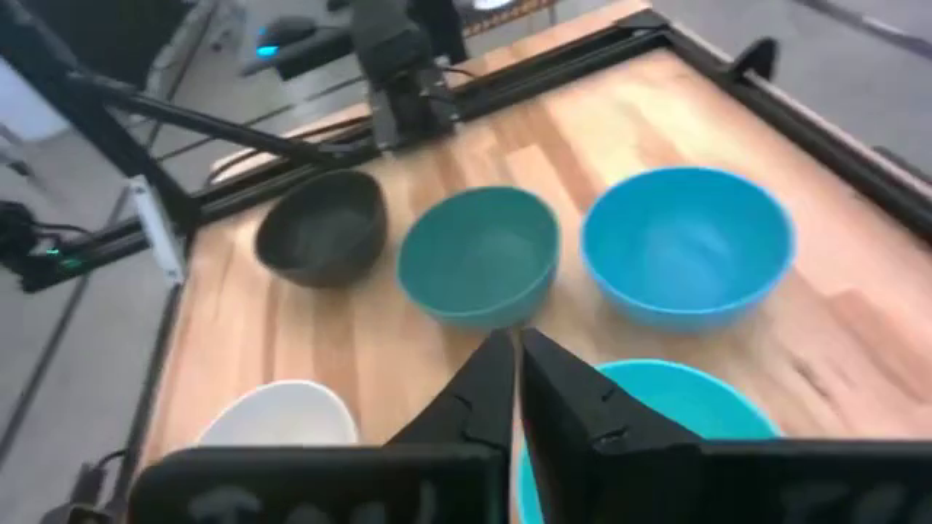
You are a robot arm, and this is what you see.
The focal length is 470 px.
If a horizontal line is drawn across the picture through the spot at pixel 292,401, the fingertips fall above it.
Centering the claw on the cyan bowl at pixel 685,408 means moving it 12.9 centimeters right and 13.7 centimeters down.
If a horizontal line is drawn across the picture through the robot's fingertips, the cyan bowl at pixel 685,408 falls below it.
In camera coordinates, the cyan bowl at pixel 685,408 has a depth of 30.1 centimeters.
